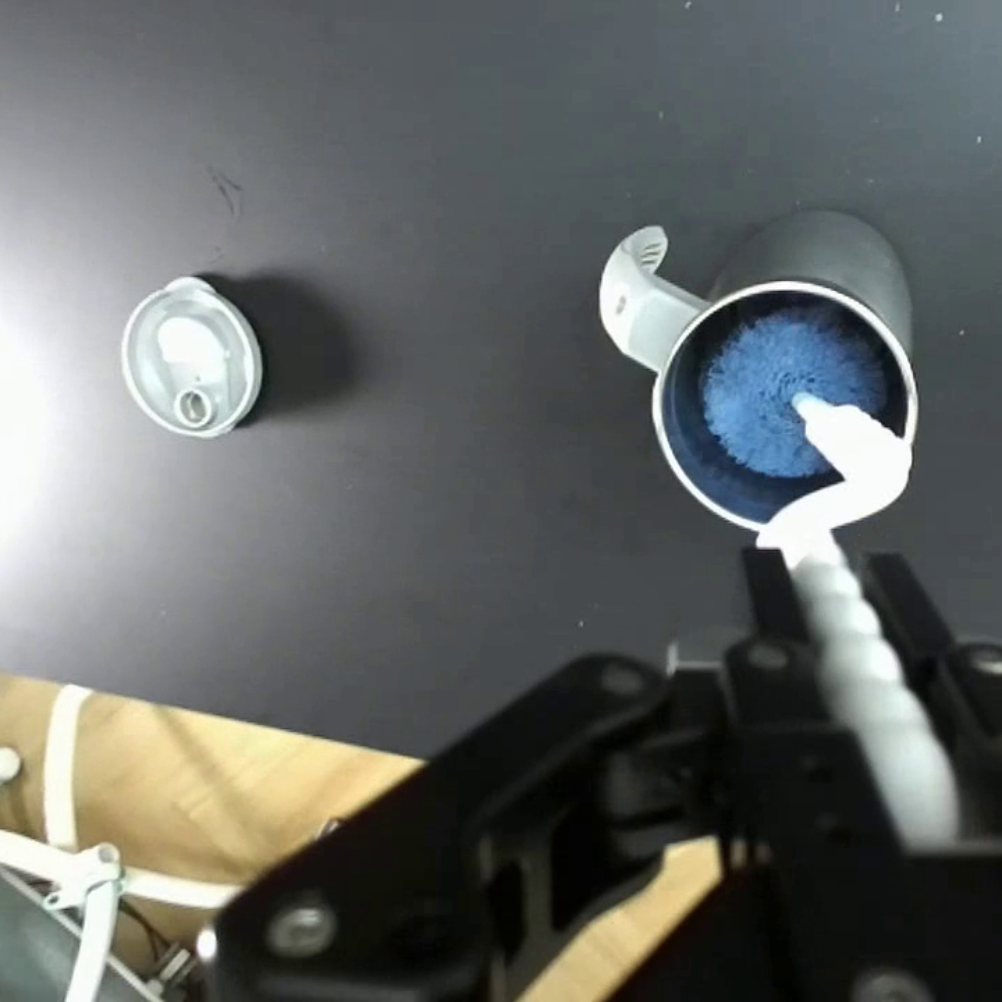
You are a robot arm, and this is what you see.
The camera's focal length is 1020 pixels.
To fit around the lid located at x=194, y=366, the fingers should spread 8.9 centimeters.
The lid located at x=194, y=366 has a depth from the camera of 61.5 centimeters.
